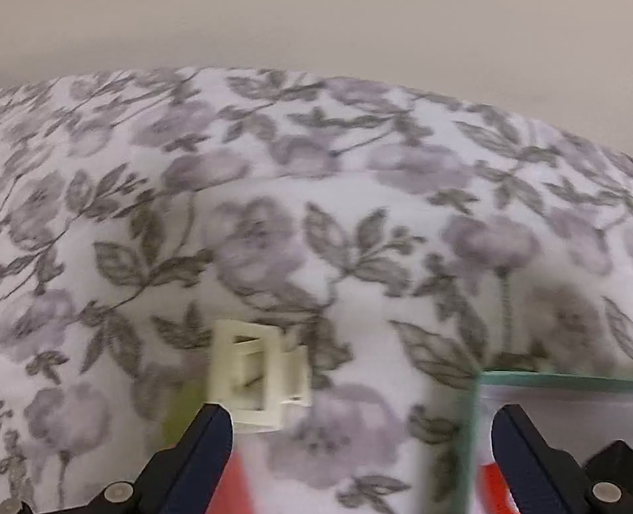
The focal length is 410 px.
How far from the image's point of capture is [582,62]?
0.284 m

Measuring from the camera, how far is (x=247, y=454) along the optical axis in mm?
186

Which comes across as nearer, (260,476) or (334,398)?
(260,476)

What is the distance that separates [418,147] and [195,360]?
22.0 cm

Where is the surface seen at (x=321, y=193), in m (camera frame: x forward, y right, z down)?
(0.275, 0.003, -0.043)

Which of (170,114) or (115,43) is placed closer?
(170,114)

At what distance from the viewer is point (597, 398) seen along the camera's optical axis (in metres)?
0.184

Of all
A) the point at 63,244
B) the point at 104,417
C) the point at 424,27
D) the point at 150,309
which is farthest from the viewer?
the point at 424,27

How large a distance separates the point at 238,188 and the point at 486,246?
171 millimetres

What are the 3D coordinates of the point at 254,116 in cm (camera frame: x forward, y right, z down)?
(32.5, -5.3, -11.7)

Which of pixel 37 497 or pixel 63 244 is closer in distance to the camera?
pixel 37 497

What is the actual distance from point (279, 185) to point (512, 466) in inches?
9.15

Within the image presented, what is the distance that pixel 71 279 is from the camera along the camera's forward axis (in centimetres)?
24.5

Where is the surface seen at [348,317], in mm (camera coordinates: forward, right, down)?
(226, 18, 34)

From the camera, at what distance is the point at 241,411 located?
0.173m

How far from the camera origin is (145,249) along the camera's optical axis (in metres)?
0.256

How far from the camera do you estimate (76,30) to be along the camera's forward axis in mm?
368

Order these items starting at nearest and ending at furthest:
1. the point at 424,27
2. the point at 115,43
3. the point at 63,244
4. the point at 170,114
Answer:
the point at 63,244, the point at 424,27, the point at 170,114, the point at 115,43

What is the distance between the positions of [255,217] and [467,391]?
0.169m

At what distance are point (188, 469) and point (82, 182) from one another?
29.2cm

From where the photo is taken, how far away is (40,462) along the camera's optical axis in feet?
0.585

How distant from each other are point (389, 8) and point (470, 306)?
0.855ft

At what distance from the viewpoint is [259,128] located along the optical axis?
1.039 feet
